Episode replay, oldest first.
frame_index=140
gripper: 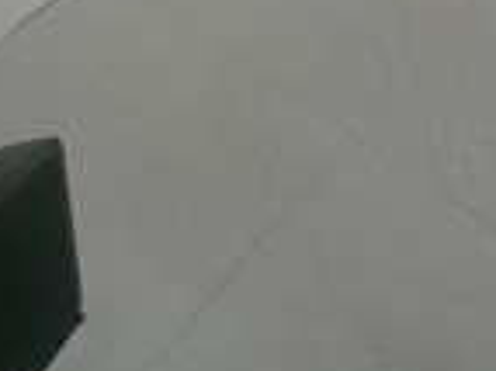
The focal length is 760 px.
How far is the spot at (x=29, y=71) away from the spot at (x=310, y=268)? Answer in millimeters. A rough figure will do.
101
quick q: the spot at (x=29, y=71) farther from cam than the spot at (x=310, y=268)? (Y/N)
Y
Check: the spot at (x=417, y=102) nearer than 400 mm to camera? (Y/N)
Y
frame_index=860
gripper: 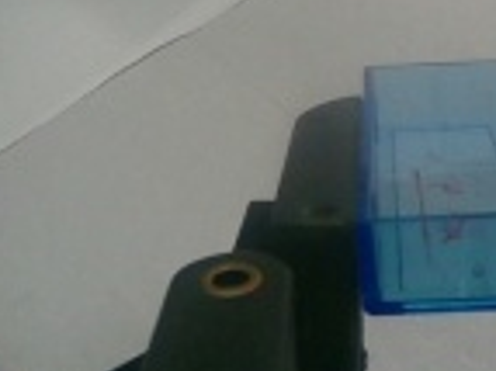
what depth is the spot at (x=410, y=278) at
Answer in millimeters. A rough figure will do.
78
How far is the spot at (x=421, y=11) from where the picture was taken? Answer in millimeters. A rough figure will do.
248
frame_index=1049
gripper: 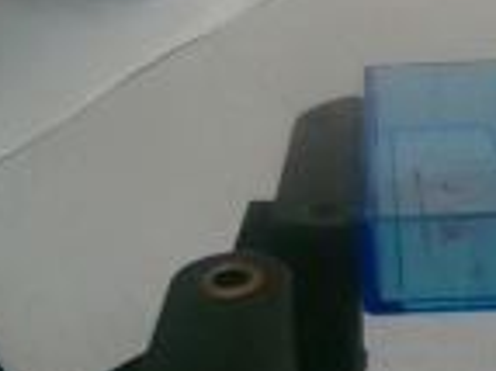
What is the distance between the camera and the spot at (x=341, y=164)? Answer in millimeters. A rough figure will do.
90
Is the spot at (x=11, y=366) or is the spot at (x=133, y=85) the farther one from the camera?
spot at (x=133, y=85)
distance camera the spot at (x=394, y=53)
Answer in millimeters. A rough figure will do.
244
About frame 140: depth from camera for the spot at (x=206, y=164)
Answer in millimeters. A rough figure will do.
200
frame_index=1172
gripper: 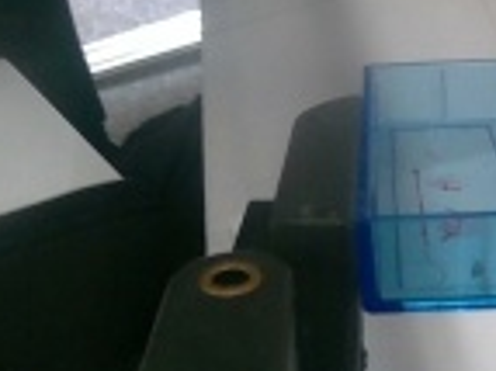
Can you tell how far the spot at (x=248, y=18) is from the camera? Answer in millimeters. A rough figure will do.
295
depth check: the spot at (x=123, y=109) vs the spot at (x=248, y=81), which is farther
spot at (x=123, y=109)
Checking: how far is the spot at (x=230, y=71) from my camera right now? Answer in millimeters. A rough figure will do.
282
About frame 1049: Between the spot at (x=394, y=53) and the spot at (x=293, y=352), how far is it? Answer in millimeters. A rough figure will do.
190
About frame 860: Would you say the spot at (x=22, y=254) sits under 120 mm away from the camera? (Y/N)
N
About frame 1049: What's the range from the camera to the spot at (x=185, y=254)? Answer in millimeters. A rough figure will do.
221
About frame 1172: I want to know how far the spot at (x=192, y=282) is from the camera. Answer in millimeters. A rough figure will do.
74
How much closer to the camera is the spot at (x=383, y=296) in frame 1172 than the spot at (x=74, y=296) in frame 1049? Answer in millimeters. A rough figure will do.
145
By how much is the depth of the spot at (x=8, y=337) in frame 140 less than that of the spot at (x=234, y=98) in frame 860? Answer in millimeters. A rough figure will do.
164
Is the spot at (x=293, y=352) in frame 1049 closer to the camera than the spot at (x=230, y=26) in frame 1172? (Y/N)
Y
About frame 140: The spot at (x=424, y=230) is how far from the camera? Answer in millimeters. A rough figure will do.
180
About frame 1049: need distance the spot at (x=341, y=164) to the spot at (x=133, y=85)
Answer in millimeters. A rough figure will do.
179
